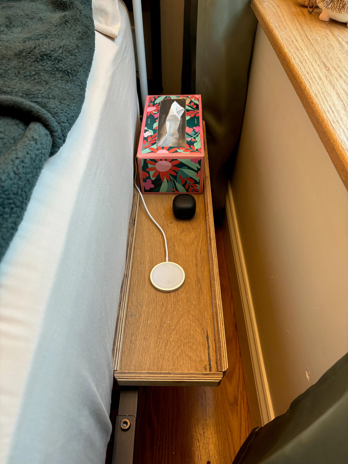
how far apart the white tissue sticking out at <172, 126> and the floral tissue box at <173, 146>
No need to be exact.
5 cm.

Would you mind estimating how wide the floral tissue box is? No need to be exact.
11 cm.

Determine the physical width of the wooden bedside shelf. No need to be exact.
14 cm.

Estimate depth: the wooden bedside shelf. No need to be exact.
59 cm.

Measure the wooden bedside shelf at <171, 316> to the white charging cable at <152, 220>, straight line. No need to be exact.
18 cm.

